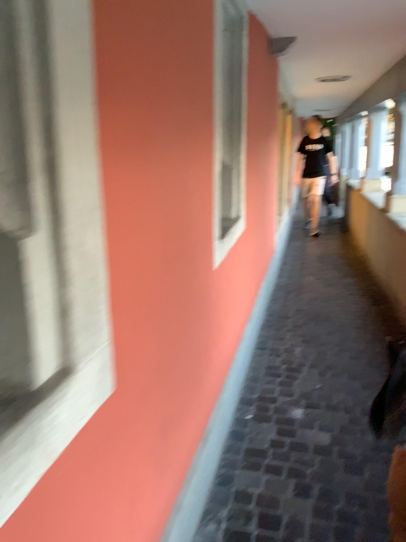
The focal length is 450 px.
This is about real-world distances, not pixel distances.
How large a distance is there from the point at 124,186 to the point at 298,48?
316cm

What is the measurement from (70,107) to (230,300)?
65.8 inches

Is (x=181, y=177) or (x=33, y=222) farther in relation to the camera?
(x=181, y=177)

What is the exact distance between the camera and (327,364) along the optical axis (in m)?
2.89

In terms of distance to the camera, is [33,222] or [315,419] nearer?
[33,222]

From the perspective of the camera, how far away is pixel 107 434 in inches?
37.2

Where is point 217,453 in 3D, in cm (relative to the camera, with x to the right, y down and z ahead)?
(7, 85, 202)

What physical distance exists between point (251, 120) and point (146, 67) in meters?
2.44

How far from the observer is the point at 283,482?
188 centimetres

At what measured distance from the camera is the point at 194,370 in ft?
5.34

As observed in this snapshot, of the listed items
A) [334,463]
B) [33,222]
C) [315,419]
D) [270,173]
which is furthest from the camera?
[270,173]

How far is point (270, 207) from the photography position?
3908 millimetres

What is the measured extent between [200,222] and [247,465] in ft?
3.75

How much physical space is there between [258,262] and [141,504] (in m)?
2.53

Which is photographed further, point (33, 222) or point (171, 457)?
point (171, 457)

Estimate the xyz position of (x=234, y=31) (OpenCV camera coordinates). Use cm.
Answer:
(16, -118, 227)

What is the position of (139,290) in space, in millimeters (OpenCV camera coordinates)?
(-147, 59, 1059)

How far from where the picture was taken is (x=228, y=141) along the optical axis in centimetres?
239

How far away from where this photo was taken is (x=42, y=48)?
0.68m

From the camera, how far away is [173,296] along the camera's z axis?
4.29 ft

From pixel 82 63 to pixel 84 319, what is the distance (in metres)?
0.44

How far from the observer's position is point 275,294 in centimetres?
429

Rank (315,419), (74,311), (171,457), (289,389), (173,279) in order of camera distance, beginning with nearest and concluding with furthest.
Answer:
(74,311), (173,279), (171,457), (315,419), (289,389)
